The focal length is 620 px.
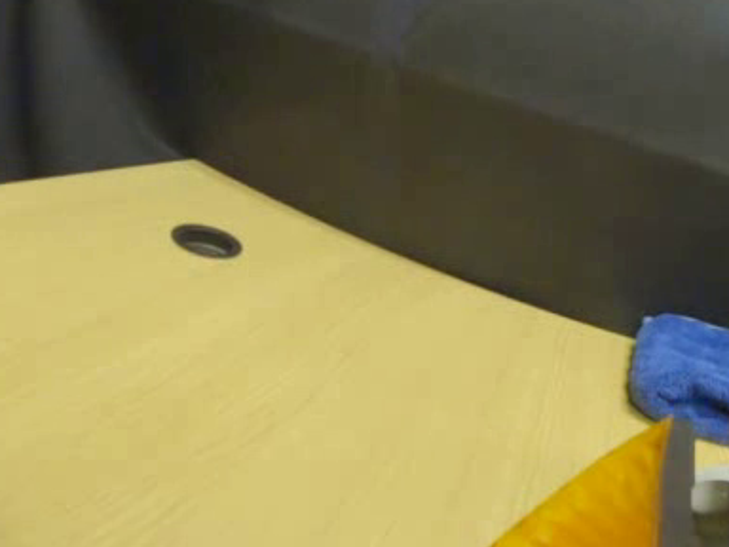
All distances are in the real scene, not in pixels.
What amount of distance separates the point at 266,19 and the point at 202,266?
28.6cm

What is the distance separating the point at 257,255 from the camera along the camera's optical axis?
518 mm

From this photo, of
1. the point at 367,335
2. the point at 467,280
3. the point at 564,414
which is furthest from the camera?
the point at 467,280

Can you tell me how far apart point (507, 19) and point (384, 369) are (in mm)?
343

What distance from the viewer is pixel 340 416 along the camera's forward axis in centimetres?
33.8

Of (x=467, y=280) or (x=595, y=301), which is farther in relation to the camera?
(x=467, y=280)

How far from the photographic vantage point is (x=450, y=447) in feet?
1.08

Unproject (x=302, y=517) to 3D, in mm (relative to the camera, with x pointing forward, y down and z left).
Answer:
(255, 119, 42)

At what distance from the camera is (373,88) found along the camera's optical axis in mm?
550

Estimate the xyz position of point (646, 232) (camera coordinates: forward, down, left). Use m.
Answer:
(0.491, -0.039, -0.247)

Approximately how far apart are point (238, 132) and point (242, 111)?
26 millimetres

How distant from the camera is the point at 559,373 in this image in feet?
1.45

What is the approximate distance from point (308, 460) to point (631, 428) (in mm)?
220

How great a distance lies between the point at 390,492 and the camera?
0.28 metres

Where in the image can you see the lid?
(714, 496)

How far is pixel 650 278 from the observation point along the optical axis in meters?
0.50

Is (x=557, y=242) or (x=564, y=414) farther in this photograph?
(x=557, y=242)

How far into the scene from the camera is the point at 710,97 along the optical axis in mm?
428
